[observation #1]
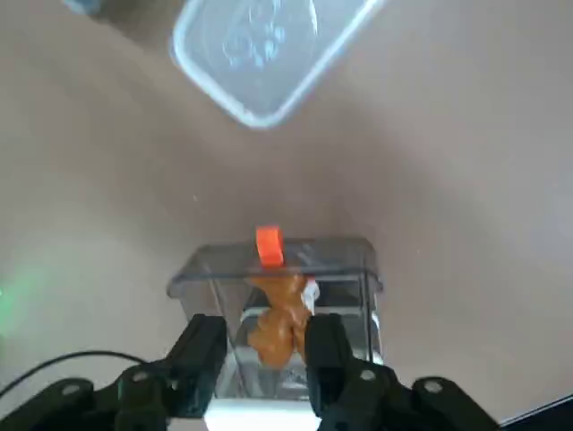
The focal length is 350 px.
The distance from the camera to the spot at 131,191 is 36 centimetres.
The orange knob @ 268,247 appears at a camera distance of 21 centimetres.
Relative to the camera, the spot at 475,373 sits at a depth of 40 centimetres.
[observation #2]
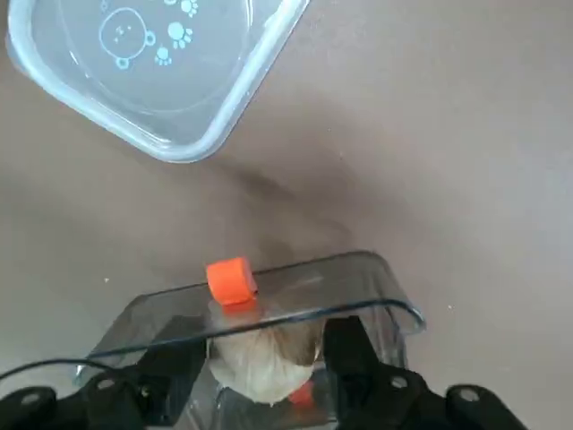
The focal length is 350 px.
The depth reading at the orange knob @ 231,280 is 13 centimetres.
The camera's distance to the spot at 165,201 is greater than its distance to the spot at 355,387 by 10 centimetres.
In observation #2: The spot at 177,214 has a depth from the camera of 21 centimetres.
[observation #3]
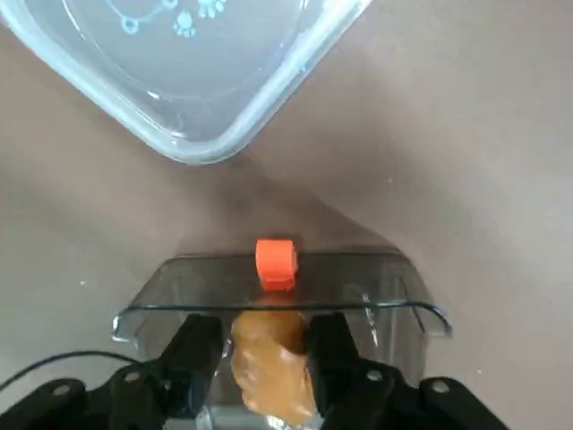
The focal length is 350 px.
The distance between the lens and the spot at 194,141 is 15 centimetres.
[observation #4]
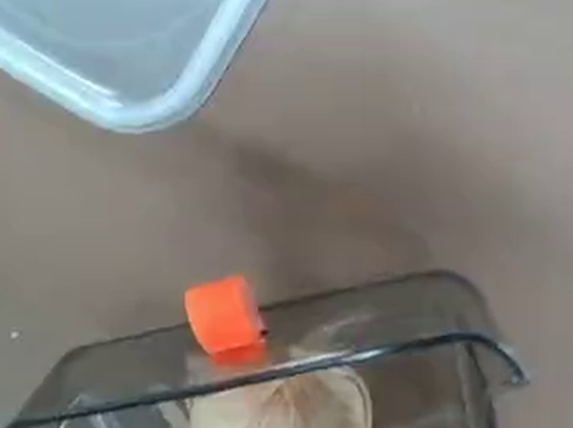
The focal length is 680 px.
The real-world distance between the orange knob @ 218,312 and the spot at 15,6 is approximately 12 centimetres.
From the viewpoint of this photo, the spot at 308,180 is 23 centimetres away.
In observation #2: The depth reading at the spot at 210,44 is 17 centimetres.
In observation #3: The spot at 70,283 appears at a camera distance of 19 centimetres.
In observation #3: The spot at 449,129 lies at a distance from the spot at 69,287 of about 21 centimetres.
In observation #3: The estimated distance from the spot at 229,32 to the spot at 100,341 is 19 centimetres.
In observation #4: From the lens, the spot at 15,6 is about 22 centimetres away.
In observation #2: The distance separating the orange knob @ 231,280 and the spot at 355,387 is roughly 6 centimetres.
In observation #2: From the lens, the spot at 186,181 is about 20 centimetres away.
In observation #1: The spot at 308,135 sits 30 centimetres from the camera.
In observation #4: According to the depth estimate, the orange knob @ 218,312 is 16 centimetres from the camera.
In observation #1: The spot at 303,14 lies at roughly 26 centimetres from the camera.
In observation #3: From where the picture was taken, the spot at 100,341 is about 21 centimetres away.
